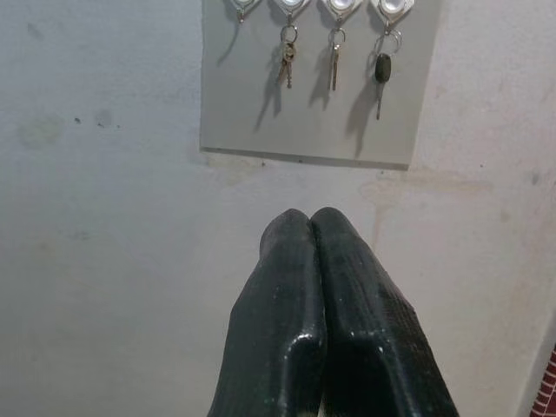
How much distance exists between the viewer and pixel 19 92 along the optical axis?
0.50 meters

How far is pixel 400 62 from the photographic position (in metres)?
0.44

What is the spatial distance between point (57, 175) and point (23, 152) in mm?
60

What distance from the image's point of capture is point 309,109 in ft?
1.53

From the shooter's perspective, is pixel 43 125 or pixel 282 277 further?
pixel 43 125

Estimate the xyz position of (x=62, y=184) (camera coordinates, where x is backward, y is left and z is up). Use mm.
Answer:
(-544, 338, 34)

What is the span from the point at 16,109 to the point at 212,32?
1.038ft

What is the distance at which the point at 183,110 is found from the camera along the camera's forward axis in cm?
48.8

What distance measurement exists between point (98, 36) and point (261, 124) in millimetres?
248

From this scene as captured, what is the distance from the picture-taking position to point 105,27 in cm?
46.1

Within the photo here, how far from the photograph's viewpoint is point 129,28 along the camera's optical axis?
0.46 m

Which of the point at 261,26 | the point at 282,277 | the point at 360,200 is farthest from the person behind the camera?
the point at 360,200

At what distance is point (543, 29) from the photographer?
0.42 m

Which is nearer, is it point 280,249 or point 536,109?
point 280,249

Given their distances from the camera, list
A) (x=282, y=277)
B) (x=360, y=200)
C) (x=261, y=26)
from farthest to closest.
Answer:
(x=360, y=200) > (x=261, y=26) > (x=282, y=277)

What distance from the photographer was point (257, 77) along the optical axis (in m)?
0.46

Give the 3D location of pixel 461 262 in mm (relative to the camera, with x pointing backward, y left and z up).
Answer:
(-528, -280, -86)

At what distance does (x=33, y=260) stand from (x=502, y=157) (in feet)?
2.47

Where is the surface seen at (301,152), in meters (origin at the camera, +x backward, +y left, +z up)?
(-0.488, -0.034, 0.075)

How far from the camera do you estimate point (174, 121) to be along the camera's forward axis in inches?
19.45

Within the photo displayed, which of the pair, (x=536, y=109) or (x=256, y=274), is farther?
(x=536, y=109)

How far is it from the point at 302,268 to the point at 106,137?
1.726 feet

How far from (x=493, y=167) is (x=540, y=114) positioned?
84 millimetres
